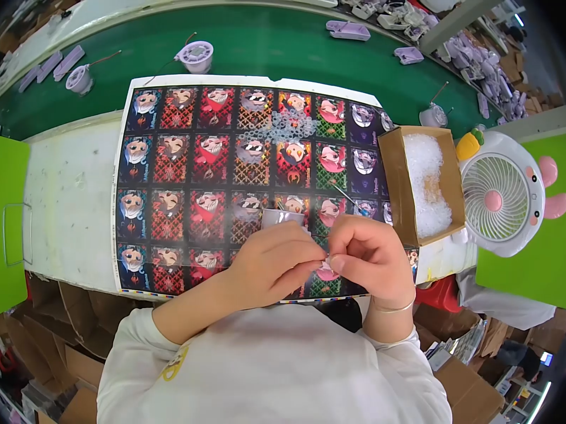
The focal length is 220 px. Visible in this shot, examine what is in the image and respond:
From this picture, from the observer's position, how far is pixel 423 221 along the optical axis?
339 millimetres

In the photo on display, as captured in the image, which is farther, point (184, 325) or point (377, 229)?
point (184, 325)

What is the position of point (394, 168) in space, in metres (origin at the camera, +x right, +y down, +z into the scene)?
(0.197, -0.078, 0.344)

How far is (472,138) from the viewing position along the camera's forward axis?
0.285m

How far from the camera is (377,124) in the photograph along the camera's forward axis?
370mm

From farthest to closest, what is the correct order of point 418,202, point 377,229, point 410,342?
point 418,202 → point 410,342 → point 377,229

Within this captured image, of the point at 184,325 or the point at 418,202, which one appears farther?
the point at 418,202

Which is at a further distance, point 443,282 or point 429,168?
point 443,282

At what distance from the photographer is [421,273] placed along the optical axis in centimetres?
38.6

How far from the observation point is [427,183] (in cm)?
38.7

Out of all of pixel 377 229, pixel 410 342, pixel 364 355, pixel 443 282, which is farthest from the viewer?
pixel 443 282

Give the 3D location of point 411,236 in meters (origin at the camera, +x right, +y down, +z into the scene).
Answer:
(0.223, 0.040, 0.327)

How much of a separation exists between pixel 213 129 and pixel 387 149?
11.95 inches

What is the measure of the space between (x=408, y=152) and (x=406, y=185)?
72 mm

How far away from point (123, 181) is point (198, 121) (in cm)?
16.2

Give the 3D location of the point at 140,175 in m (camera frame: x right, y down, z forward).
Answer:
(-0.232, -0.061, 0.297)

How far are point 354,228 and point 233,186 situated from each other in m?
0.203

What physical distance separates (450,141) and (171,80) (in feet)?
1.811

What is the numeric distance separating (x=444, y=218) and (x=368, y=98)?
11.19 inches

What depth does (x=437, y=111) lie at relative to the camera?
36.7 cm

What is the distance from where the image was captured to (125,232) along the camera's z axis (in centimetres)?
29.1

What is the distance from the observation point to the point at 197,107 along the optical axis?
1.030 ft

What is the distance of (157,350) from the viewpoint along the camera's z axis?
0.725 ft
